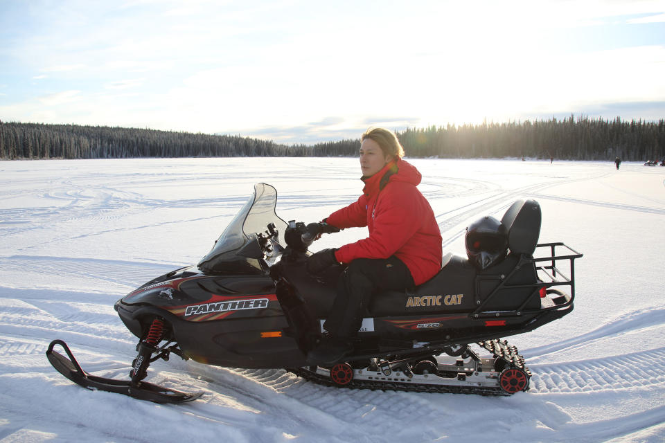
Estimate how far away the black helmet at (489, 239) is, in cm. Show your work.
Opposite edges: (484, 216), (484, 269)
Physical span ≈ 35.2 cm
Apparent span = 269 - 216 = 53 px
Focal length ≈ 420 px
Depth = focal length * physical span / apparent span = 420 * 35.2 / 53 = 278.9 cm
